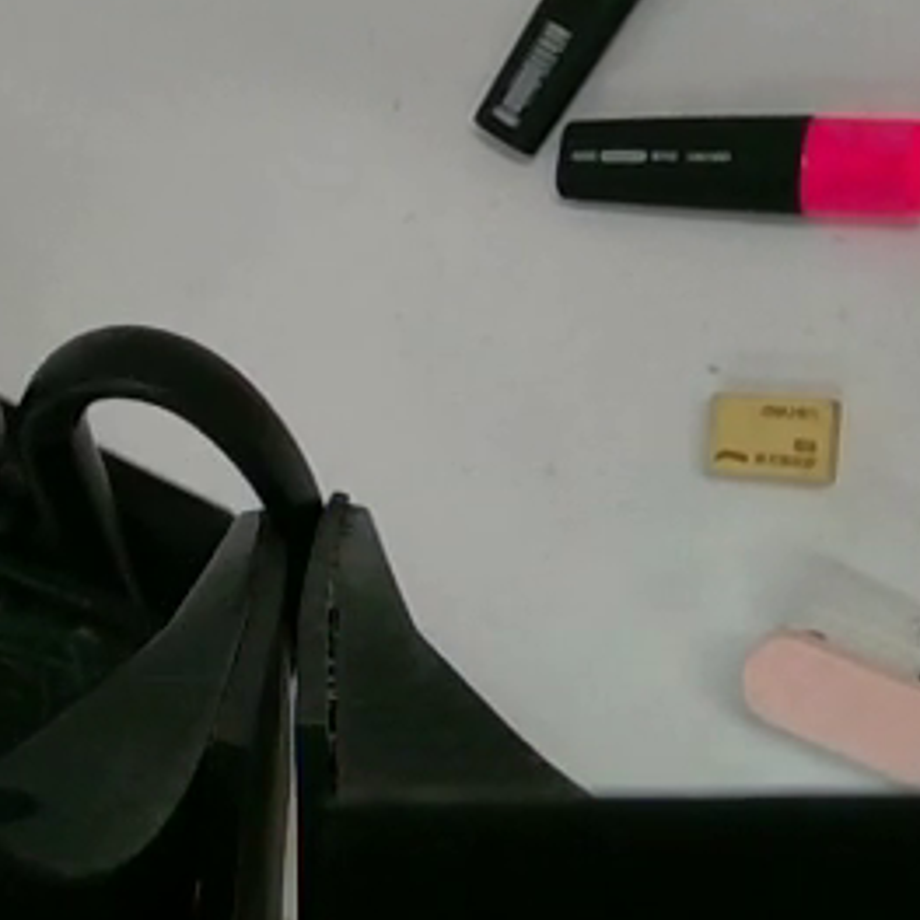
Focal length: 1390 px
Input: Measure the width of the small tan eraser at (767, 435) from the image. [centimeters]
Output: approximately 2.2cm
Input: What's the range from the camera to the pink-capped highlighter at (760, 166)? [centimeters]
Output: approximately 37.1cm
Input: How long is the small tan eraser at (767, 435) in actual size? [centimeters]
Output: approximately 3.2cm
